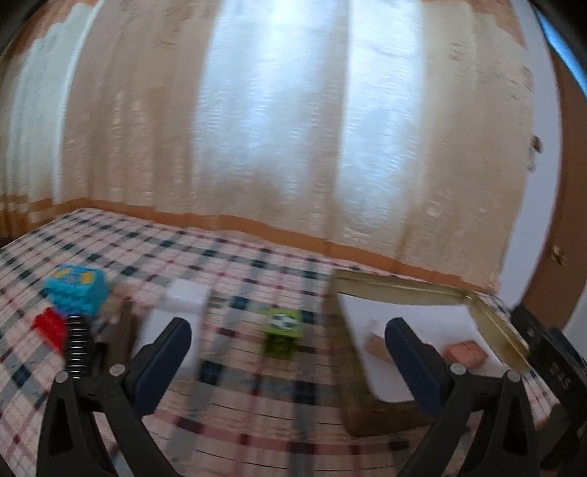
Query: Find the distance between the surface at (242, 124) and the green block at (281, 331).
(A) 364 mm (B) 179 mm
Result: (A)
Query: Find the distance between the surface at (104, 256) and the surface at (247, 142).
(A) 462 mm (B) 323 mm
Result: (B)
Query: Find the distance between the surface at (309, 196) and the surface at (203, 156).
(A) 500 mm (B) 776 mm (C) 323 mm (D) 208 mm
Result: (D)
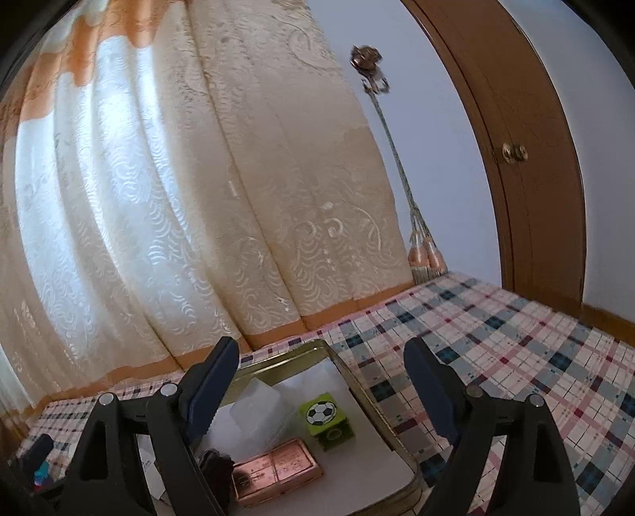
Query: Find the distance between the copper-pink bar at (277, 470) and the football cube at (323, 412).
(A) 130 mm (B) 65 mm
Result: (B)
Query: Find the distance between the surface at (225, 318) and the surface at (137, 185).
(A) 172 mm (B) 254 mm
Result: (B)
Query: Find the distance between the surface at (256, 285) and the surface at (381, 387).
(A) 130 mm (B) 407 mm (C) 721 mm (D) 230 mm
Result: (D)
